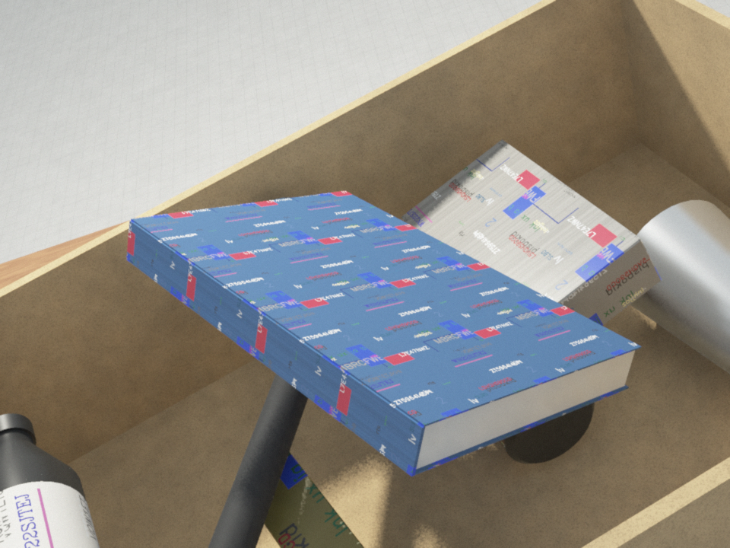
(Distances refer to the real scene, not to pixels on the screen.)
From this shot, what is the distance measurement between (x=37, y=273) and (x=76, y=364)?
0.280 feet

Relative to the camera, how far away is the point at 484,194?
0.70 m

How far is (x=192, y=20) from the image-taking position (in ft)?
11.00

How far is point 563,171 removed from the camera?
83.4cm

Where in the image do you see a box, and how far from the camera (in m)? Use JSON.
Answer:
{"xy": [538, 234], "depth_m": 0.637}

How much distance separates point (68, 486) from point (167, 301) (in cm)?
21.0

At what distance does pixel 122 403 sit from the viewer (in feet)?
2.55

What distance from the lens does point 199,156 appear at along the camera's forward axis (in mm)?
2743

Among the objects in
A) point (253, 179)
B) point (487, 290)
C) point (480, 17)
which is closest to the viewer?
point (487, 290)

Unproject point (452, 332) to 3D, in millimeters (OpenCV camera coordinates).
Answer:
(44, 30, 510)

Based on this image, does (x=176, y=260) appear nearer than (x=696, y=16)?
Yes

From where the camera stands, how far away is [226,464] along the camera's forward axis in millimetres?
740

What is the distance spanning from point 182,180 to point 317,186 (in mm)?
2003

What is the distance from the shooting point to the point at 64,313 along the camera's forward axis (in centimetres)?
71.2

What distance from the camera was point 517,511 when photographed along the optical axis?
639mm

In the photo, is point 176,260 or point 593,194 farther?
point 593,194

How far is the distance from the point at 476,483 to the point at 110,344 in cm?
28.9

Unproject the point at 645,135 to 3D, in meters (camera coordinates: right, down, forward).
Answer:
(0.236, -0.116, 0.837)
